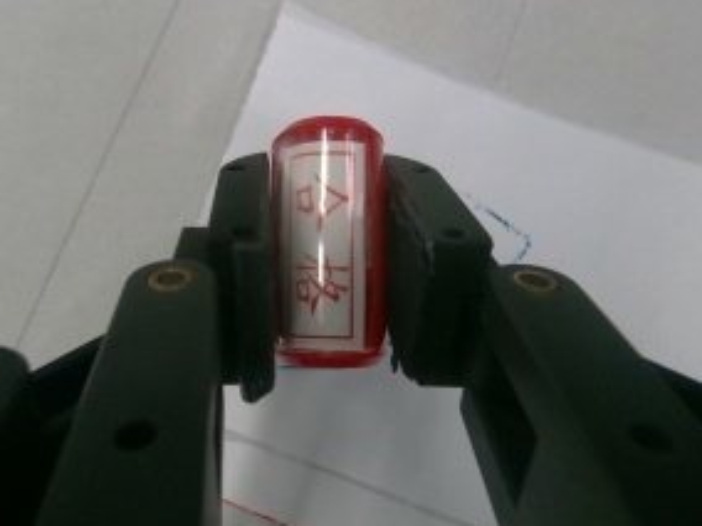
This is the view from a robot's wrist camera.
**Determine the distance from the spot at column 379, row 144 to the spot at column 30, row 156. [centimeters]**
Going straight from the spot at column 379, row 144 to the spot at column 30, row 156 covers 10 centimeters.

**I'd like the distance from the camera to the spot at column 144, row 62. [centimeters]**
The spot at column 144, row 62 lies at roughly 14 centimeters from the camera.

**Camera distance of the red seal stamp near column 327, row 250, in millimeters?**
Looking through the camera, the red seal stamp near column 327, row 250 is about 101 millimeters away.

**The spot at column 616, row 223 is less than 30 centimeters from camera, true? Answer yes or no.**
yes

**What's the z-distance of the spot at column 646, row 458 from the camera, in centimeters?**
The z-distance from the camera to the spot at column 646, row 458 is 6 centimeters.

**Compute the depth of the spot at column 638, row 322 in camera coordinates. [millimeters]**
From where the picture was taken, the spot at column 638, row 322 is about 146 millimeters away.

